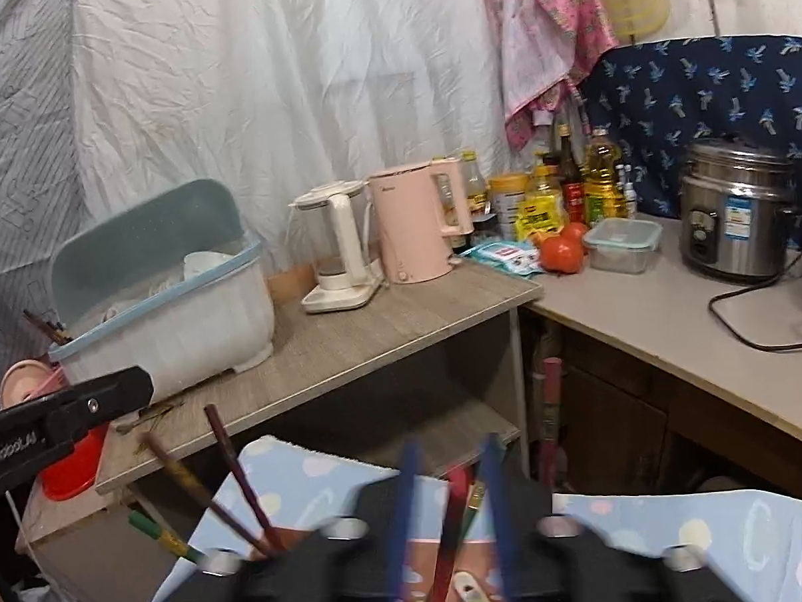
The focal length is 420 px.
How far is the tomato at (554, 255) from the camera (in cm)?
85.0
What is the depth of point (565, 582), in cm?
6.6
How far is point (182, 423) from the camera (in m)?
0.523
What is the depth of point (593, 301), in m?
0.697
